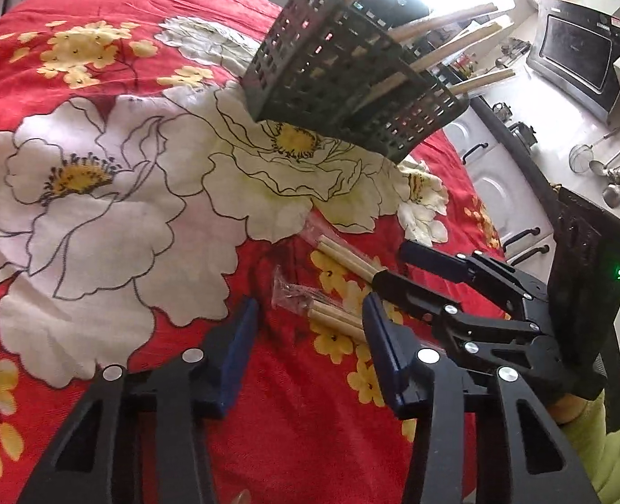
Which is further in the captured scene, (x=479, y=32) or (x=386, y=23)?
(x=386, y=23)

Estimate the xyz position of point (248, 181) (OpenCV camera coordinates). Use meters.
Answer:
(-0.034, -0.039, 0.150)

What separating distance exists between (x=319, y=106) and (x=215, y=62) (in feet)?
0.335

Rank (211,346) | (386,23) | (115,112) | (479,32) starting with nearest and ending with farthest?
(211,346) → (115,112) → (479,32) → (386,23)

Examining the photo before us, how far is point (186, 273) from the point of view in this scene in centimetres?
10.7

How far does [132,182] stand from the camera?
10.5 cm

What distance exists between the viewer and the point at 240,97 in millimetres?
181

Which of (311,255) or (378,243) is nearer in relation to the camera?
(311,255)

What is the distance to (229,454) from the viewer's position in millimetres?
81

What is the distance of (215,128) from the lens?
0.486ft

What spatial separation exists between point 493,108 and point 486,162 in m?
0.739

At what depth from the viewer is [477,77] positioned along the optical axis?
7.90 inches

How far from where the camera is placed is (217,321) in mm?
106

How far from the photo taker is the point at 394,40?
141mm

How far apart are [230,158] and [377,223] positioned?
0.115 meters

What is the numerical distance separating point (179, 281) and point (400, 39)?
19.6cm

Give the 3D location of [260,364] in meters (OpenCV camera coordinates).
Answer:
(-0.020, 0.046, 0.106)
